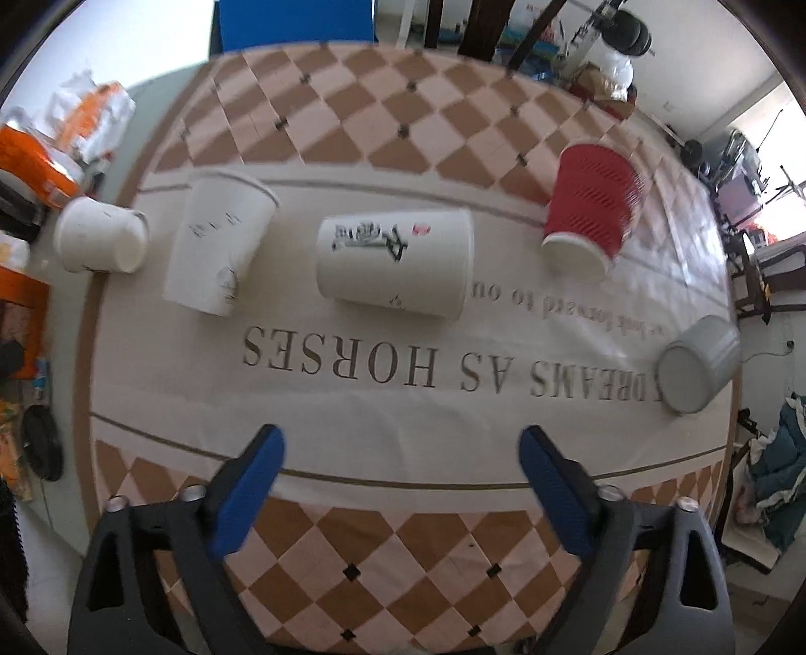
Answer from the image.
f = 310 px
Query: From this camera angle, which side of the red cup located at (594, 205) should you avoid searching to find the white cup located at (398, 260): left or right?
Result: right
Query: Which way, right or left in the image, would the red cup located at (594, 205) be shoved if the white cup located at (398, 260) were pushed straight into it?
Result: right
